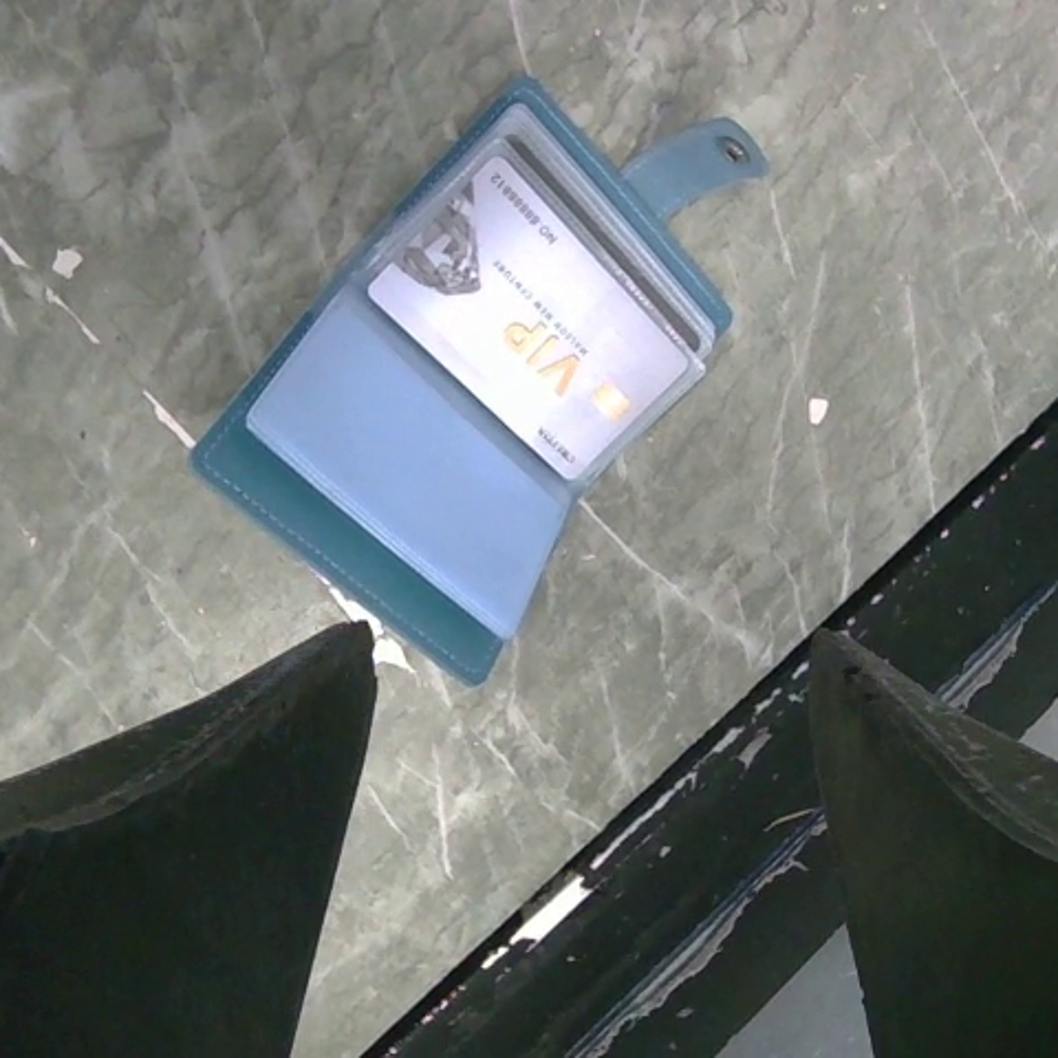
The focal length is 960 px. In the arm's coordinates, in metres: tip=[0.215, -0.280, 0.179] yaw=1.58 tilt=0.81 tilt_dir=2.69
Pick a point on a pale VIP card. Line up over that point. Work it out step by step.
Pale VIP card: at (497, 287)
Where the gripper would land: (415, 521)
Offset right in the image ≈ 0.030 m
Offset up in the image ≈ 0.064 m
Image right, in the arm's axes = (cos(yaw), sin(yaw)) = (cos(1.58), sin(1.58)) = (-0.009, 1.000)
Image up, in the arm's axes = (-sin(yaw), cos(yaw)) = (-1.000, -0.009)
Move = offset right × image right + offset up × image up = 0.030 × (-0.009, 1.000) + 0.064 × (-1.000, -0.009) = (-0.064, 0.029) m
Target = tip + move = (0.215, -0.280) + (-0.064, 0.029) = (0.151, -0.251) m
Distance to move = √((-0.064)² + 0.029²) = 0.070 m
Already lined up (within 0.02 m)? 0.070 ≥ 0.02, so no
